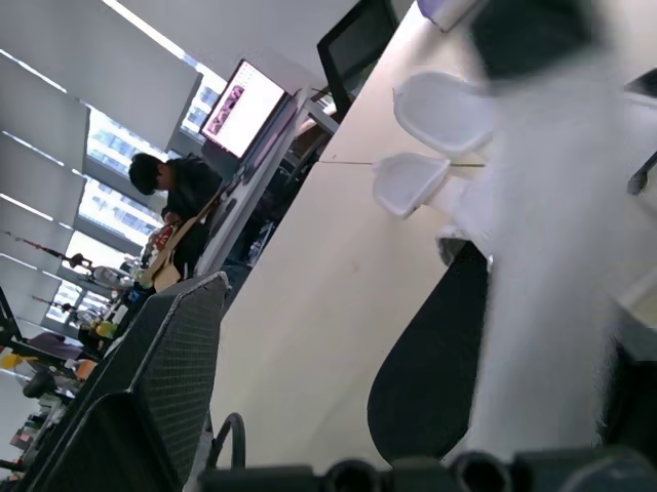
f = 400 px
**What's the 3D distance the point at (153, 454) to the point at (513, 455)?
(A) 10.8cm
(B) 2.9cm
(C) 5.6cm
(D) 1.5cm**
(C)

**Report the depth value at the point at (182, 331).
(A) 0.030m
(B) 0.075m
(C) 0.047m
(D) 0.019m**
(B)

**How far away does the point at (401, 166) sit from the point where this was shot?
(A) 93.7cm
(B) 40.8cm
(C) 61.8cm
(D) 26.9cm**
(D)

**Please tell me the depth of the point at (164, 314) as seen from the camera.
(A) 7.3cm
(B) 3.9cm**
(A)

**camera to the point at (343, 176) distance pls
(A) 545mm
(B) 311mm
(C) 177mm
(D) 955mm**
(A)

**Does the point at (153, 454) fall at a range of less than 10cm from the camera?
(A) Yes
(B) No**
(A)

